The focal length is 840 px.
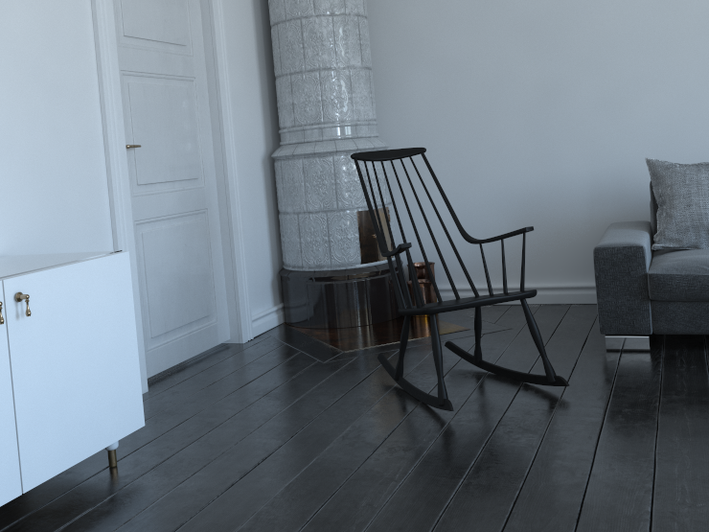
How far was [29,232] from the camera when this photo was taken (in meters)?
3.22

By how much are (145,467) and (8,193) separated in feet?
3.74

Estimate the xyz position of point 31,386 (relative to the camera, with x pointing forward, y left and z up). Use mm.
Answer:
(2454, 941, -351)

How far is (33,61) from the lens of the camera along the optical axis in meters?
3.23

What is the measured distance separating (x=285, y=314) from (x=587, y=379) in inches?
84.3

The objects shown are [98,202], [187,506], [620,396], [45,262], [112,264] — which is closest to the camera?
[187,506]

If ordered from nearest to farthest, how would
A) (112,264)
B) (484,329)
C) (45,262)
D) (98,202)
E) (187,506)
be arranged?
(187,506)
(112,264)
(98,202)
(484,329)
(45,262)

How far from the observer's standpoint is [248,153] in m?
4.92

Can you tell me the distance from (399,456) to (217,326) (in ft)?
6.62

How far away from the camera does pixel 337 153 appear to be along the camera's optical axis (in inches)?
191

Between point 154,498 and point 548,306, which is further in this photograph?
point 548,306

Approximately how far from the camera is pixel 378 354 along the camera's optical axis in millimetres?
4266

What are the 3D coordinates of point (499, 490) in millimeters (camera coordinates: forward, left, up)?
(2543, -413, -637)

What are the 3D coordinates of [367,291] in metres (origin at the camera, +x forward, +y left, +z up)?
(4.96, -0.07, -0.15)

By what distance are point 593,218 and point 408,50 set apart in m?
1.52

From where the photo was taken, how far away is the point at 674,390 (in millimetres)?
3342

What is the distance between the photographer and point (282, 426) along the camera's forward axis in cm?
326

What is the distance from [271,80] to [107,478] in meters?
3.04

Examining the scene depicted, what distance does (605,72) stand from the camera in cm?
487

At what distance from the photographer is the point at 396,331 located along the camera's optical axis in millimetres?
4758

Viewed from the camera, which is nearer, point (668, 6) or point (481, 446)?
point (481, 446)

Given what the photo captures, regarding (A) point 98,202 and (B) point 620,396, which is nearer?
(B) point 620,396

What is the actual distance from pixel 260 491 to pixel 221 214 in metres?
2.29
